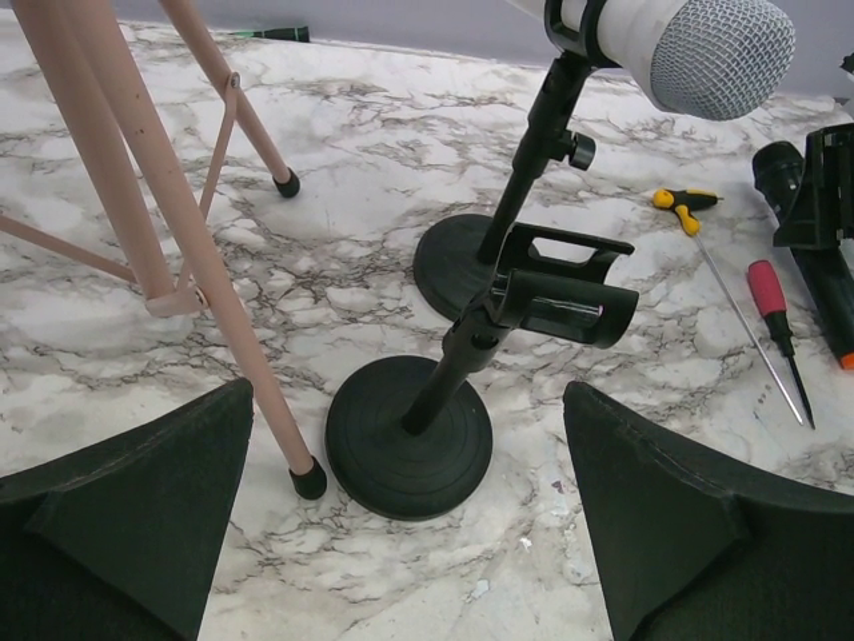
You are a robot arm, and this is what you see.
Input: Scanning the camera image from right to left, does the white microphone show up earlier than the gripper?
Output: Yes
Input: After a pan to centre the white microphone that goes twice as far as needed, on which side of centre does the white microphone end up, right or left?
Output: Left
